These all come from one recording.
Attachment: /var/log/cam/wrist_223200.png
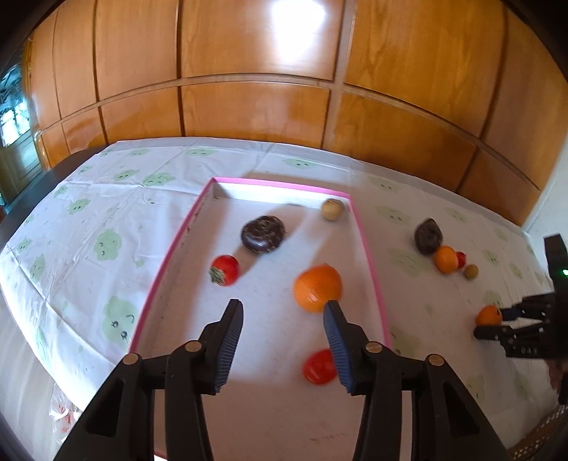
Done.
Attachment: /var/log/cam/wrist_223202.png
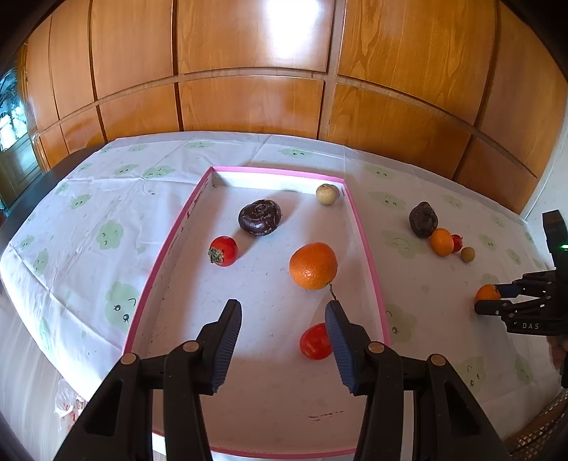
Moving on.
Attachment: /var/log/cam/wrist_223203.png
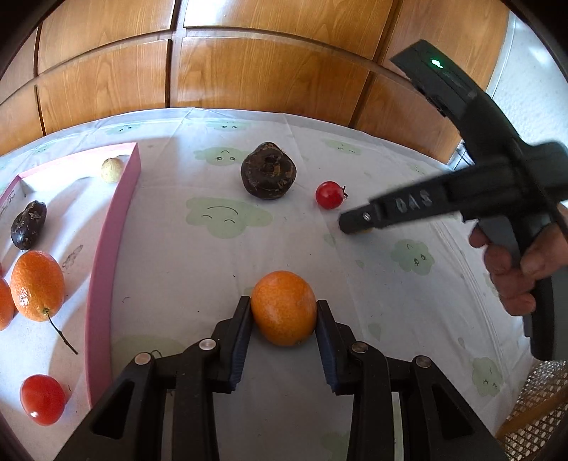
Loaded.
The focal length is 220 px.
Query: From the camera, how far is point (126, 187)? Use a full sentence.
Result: The camera is separated from point (126, 187) by 13.3 cm.
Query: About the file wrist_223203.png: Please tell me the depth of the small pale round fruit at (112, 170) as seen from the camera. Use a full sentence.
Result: Looking through the camera, the small pale round fruit at (112, 170) is about 13.9 cm away.
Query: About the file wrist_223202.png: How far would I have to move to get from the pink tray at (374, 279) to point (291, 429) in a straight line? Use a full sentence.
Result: distance from the pink tray at (374, 279) to point (291, 429) is roughly 13.8 cm
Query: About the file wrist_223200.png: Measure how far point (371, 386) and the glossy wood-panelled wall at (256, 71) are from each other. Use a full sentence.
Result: The distance separating point (371, 386) and the glossy wood-panelled wall at (256, 71) is roughly 52.7 cm.
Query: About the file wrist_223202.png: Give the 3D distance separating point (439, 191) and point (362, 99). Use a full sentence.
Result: The segment joining point (439, 191) and point (362, 99) has a length of 25.8 cm.
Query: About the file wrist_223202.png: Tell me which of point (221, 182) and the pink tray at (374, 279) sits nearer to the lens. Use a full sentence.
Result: Depth-wise, of point (221, 182) and the pink tray at (374, 279), the nearer is the pink tray at (374, 279).
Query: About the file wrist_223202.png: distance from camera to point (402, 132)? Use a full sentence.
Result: The distance between the lens and point (402, 132) is 40.0 cm.
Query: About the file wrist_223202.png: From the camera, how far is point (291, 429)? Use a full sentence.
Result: Relative to the camera, point (291, 429) sits at a depth of 11.3 cm.
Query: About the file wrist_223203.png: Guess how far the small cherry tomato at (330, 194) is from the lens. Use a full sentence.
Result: Relative to the camera, the small cherry tomato at (330, 194) sits at a depth of 18.5 cm.
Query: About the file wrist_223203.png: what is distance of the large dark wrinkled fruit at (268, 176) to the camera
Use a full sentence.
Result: The distance between the lens and the large dark wrinkled fruit at (268, 176) is 17.4 cm.
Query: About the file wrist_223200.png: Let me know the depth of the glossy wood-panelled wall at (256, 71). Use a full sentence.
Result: Looking through the camera, the glossy wood-panelled wall at (256, 71) is about 35.5 cm away.
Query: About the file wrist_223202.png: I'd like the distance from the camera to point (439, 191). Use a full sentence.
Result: The distance from the camera to point (439, 191) is 36.7 cm.
